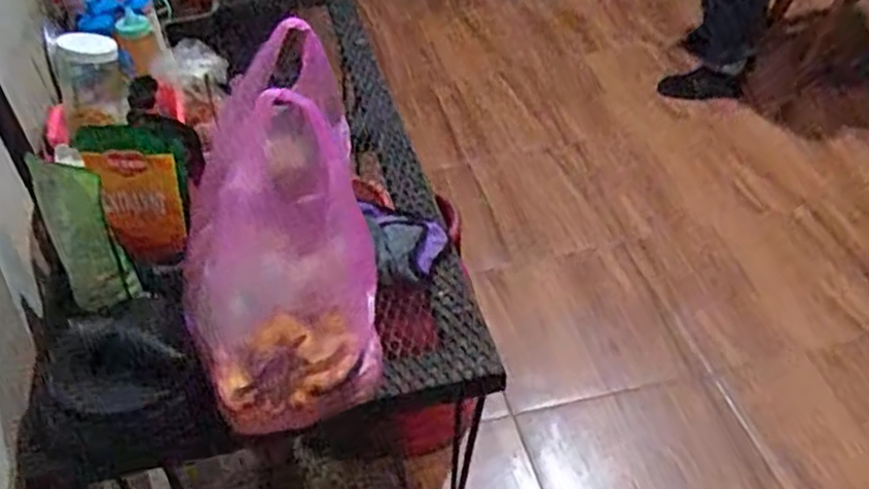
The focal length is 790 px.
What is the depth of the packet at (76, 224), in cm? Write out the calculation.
Endpoints: (33, 154), (95, 312)
Physical size ≈ 22.1 cm
Size in pixels = √((95 − 33)² + (312 − 154)²) = 170 px
Distance from the camera = focal length × physical size / size in pixels = 790 × 22.1 / 170 = 102.7 cm
